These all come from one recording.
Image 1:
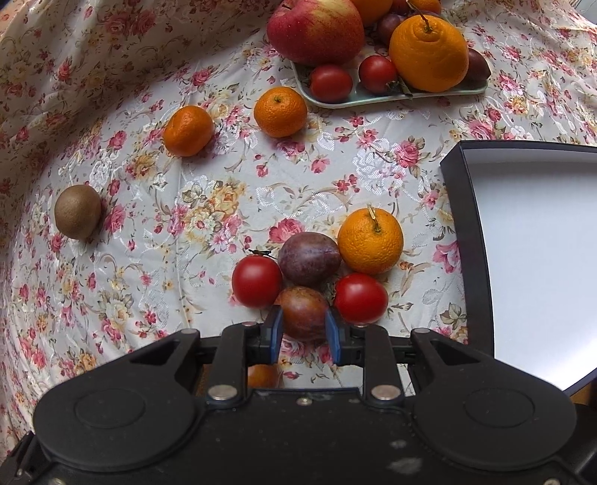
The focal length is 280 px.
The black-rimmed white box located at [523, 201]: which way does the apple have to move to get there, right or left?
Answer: Right.
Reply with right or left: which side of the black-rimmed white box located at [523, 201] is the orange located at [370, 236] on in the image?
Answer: Left.
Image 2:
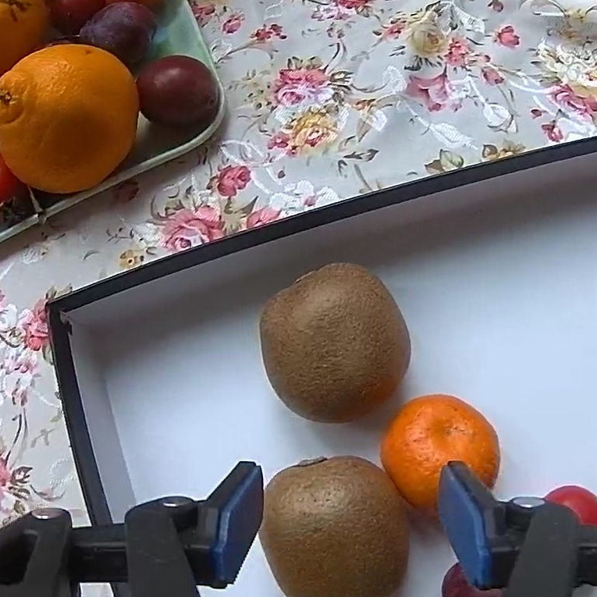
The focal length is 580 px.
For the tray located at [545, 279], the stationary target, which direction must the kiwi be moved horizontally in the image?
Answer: Right.
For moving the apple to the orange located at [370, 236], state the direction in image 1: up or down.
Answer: Down.
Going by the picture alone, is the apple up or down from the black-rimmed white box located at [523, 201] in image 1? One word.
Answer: Up.
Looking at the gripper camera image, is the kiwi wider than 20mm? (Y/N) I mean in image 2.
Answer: Y.
